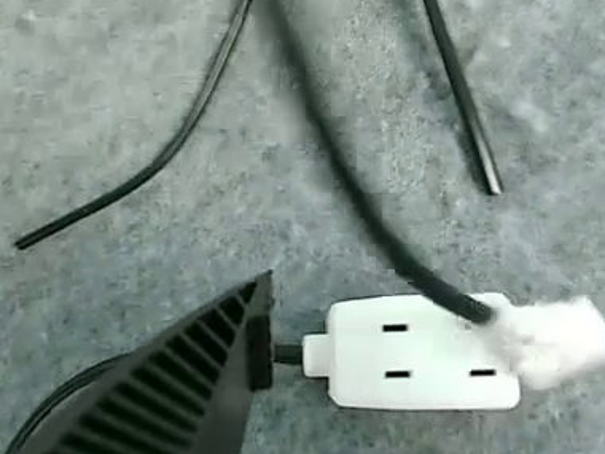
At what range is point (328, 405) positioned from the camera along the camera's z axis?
0.210m

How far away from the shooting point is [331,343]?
19.8 cm

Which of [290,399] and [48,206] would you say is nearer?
[290,399]

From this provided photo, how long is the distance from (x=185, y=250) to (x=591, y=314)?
118 millimetres

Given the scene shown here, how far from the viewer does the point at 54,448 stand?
8.3 centimetres

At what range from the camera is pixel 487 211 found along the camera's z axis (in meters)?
0.210

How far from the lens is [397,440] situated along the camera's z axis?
206 millimetres

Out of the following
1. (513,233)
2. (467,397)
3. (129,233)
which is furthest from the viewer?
(129,233)

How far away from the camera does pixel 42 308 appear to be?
0.762ft

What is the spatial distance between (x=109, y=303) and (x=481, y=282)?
4.50 inches

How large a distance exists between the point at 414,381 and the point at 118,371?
10.9cm

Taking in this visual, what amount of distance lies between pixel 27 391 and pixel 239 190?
0.091 m

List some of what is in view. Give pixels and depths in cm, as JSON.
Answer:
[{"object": "white plug", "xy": [564, 346], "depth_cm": 17.7}, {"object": "white socket", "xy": [409, 360], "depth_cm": 19.0}]

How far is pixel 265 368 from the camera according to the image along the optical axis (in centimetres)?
11.7

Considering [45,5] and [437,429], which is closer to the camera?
[437,429]

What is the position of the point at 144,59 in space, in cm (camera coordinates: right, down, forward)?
(-5.4, -5.7, 24.2)

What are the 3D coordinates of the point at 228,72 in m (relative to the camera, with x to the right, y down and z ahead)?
(-0.024, -0.051, 0.235)

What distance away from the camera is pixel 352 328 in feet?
0.640
